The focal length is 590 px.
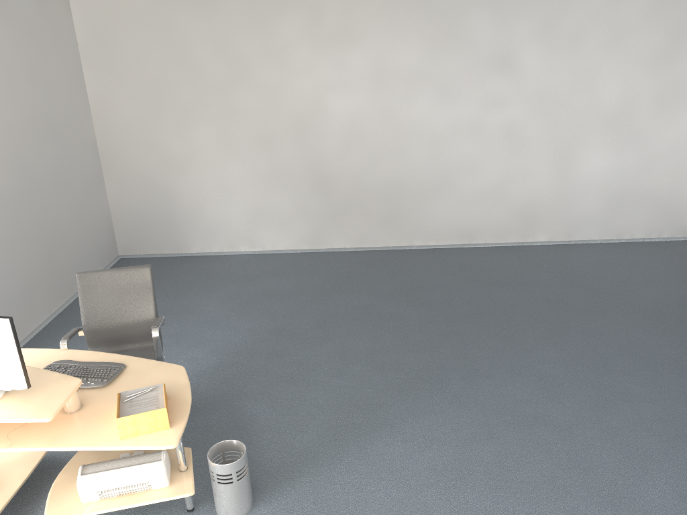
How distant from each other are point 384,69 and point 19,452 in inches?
194

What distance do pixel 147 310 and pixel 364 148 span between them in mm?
3537

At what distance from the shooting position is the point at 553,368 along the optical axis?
451 cm

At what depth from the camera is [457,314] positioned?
17.8 ft

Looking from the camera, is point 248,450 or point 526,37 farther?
point 526,37

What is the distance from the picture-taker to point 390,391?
4.33 m

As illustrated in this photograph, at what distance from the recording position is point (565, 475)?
11.3 feet

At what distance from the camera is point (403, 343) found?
16.3ft

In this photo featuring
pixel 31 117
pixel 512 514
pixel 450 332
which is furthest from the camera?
pixel 31 117

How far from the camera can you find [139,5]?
6.33m

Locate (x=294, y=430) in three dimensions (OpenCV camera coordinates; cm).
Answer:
(-32, 115, 396)

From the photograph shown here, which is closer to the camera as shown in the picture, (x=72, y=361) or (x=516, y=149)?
(x=72, y=361)

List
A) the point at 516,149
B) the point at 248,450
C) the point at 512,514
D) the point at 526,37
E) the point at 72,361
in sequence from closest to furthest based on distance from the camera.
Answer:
the point at 512,514
the point at 72,361
the point at 248,450
the point at 526,37
the point at 516,149

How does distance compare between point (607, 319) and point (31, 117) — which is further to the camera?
point (31, 117)

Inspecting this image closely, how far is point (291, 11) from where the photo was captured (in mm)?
6286

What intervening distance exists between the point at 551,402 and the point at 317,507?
71.4 inches

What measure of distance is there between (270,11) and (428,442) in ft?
15.5

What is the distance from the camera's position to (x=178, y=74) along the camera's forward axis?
6564mm

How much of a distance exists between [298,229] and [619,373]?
395cm

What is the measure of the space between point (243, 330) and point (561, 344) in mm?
2718

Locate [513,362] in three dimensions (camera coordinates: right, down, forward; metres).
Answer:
(1.32, 0.81, 4.61)

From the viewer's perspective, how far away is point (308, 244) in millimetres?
7201

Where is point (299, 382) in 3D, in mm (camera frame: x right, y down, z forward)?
(-332, 946, 4499)
